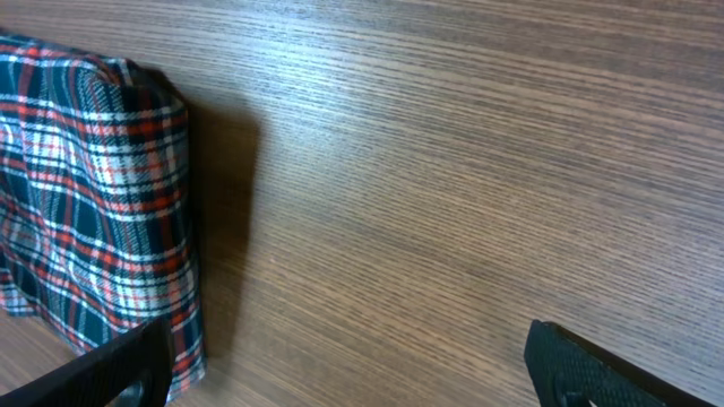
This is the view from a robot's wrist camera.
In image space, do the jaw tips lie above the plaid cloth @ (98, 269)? No.
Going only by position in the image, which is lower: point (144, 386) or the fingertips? Point (144, 386).
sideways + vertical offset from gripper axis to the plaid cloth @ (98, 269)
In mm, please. Left 149 mm, then down 50 mm.
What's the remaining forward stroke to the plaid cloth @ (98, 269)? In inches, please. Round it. 4 in.
